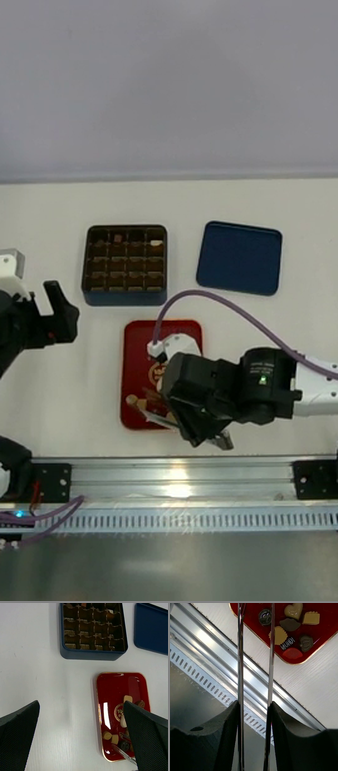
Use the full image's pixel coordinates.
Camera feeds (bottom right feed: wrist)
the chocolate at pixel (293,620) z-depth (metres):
0.215
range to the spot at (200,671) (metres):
0.306
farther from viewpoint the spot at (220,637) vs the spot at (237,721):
spot at (220,637)
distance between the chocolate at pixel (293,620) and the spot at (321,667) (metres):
0.099
